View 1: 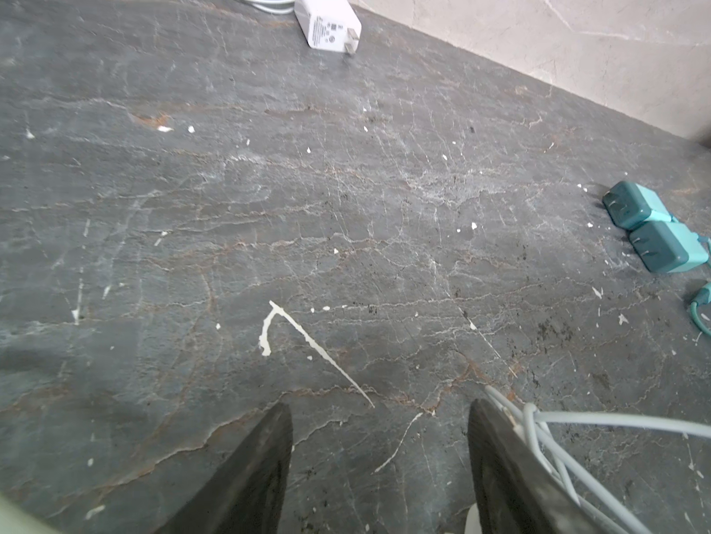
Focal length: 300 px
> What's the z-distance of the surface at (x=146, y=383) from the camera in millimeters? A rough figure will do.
129
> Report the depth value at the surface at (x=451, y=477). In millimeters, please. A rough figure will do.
138
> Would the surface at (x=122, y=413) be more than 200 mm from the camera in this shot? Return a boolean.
False
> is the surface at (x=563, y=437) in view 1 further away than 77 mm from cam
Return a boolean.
True
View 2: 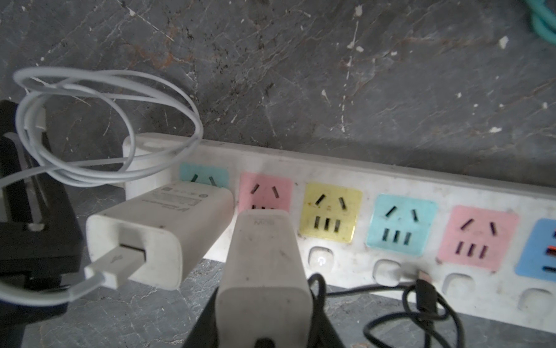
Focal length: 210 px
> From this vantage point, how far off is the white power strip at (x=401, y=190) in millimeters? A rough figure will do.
127
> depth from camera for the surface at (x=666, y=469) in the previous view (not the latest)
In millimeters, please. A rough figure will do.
164
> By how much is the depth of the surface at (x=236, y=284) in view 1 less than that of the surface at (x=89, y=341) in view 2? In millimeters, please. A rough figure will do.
69
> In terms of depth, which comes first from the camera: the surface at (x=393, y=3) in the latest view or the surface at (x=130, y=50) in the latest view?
surface at (x=393, y=3) in the latest view
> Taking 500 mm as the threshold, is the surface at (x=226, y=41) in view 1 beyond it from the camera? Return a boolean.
False
